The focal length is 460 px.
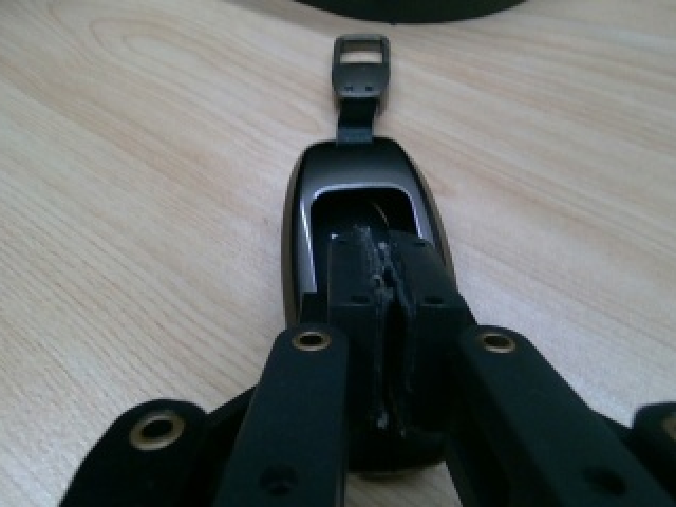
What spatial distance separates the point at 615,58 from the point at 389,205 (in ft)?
0.434

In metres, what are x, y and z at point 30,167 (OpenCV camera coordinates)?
(-0.103, -0.029, 0.153)

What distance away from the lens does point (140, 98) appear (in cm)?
17.0

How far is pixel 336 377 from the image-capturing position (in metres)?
0.062

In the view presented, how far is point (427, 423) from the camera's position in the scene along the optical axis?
3.04 inches

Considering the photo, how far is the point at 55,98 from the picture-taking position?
172mm

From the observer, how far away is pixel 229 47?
0.605 ft

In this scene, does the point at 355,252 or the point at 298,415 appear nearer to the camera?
the point at 298,415

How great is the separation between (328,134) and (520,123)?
0.213 ft

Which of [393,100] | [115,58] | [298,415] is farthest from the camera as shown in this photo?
[115,58]

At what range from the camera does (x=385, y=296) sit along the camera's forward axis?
8.2 centimetres

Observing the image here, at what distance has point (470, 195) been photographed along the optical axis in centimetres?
13.9

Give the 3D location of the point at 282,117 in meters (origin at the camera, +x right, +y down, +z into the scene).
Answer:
(-0.020, -0.048, 0.161)

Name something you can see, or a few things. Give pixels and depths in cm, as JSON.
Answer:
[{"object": "dark key fob", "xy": [358, 195], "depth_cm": 10.1}]

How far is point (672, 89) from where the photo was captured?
160 millimetres

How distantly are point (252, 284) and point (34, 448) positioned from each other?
0.203 ft

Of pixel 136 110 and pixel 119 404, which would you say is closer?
pixel 119 404

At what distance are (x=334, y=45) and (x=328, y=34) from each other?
19 mm
